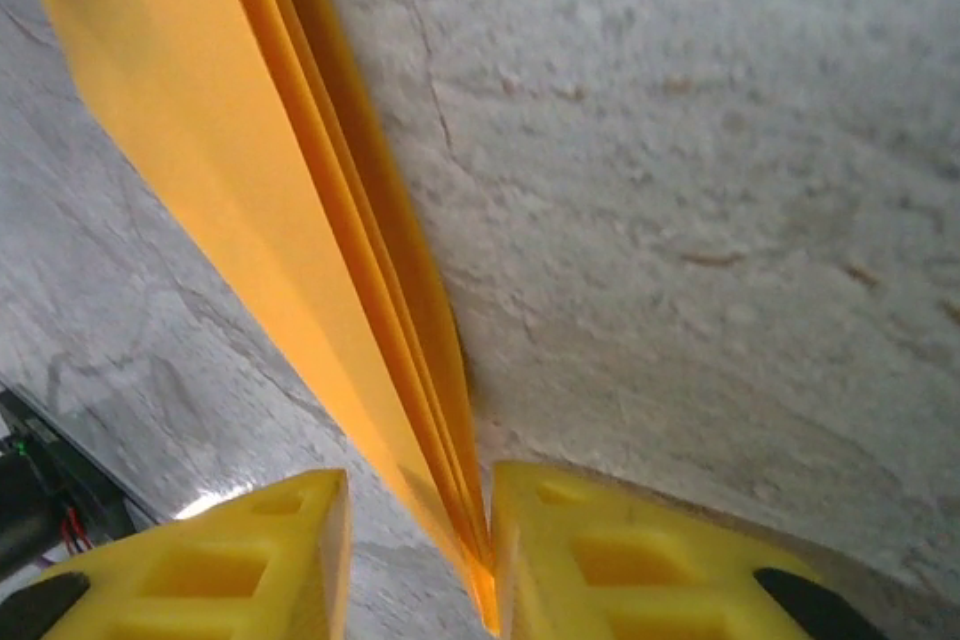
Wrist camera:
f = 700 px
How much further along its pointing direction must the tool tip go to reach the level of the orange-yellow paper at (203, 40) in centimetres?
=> 3.8
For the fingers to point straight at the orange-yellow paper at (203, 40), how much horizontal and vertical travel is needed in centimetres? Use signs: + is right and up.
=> [-3.3, +5.4]
